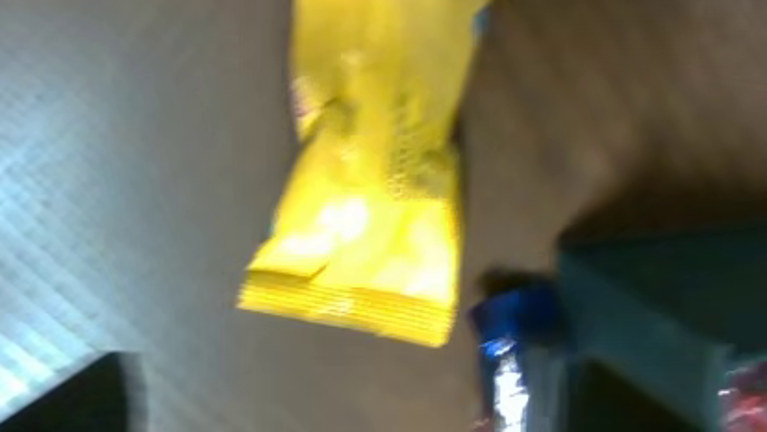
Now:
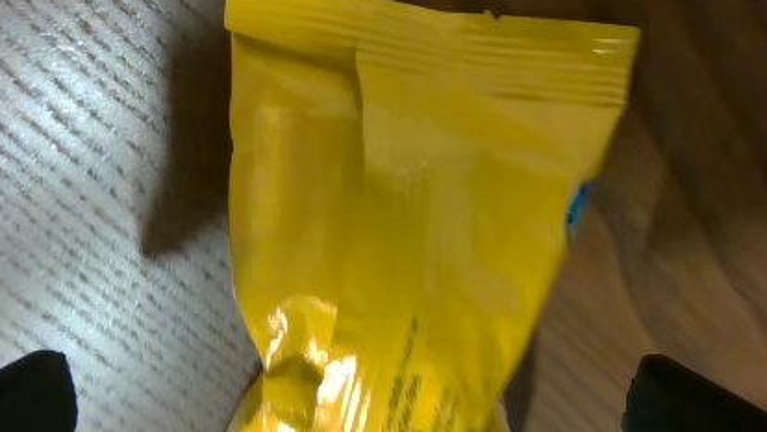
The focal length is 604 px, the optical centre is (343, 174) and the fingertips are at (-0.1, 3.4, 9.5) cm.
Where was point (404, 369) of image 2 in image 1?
[396, 89]
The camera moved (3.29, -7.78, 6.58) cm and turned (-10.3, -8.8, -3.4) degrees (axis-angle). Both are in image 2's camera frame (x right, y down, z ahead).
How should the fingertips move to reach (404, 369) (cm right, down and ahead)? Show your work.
Match in image 1: (396, 89)
Lens distortion: small
Corrected for the turn = (396, 89) rotated by (10.3, 8.8, 3.4) degrees = (505, -24)
Shift in y = -24 - 369 = -393 px
Pixels from centre = -24 - 174 = -198 px
Depth = (focal length * move down - pixels from centre * move ahead) / shift = (604 * (-7.78) - (-198) * 6.58) / (-393) = (-4699.12 - (-1302.84)) / (-393) = -3396.28 / (-393) = 8.6 cm
Right of the camera = (x - centre x) * depth / focal length = (404 - 343) * 8.6 / 604 = 0.9 cm
Down from the camera = (y - centre y) * depth / focal length = (369 - 174) * 8.6 / 604 = 2.8 cm
From the fingertips = (right, down, depth) - fingertips = (0.9, 2.8, 8.6) - (-0.1, 3.4, 9.5) = (1.0, -0.6, -0.9) cm
Between the fingers? yes
